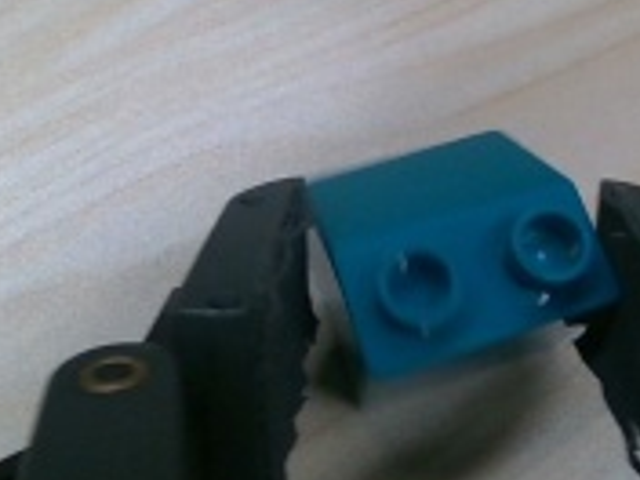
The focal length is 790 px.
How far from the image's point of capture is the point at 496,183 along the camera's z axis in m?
0.090

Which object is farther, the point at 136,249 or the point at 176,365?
the point at 136,249

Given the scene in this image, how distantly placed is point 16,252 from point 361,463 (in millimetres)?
61

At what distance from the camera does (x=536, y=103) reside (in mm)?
132

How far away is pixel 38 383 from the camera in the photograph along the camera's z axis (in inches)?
4.63

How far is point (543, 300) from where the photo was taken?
0.280 ft

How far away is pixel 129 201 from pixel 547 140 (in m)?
0.069

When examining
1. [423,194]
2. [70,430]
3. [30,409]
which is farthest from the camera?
[30,409]

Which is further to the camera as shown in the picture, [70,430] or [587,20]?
[587,20]

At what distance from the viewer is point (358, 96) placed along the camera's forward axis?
132mm

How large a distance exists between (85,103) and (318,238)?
0.189 ft

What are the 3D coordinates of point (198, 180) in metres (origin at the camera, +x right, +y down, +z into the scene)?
(-0.019, -0.010, 0.128)

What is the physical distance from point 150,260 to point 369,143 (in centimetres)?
3.9

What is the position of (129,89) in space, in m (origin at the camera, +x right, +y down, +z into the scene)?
(-0.031, -0.025, 0.133)

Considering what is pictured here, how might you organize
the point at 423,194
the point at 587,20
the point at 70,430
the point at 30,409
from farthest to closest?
the point at 587,20 > the point at 30,409 > the point at 423,194 > the point at 70,430

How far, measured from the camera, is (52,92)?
133 mm

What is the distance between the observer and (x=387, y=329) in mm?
83

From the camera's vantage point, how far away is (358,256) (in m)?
0.084

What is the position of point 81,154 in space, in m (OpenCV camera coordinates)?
(-0.038, -0.014, 0.129)

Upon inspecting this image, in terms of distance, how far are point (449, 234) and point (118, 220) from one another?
0.199 ft

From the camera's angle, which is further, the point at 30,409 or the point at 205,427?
the point at 30,409

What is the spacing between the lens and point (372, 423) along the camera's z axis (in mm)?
115
